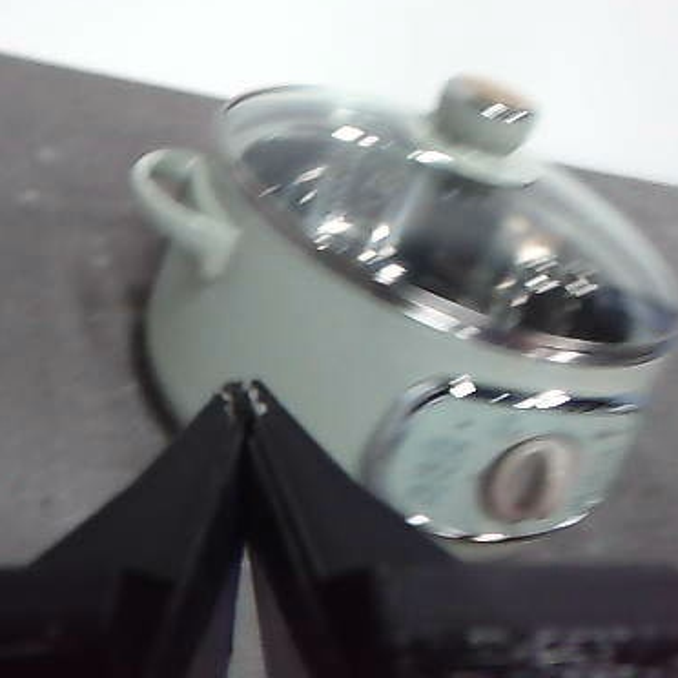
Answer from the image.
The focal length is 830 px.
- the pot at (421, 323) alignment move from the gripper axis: 6.7cm right, then 6.6cm down
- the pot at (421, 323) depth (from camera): 31.0cm
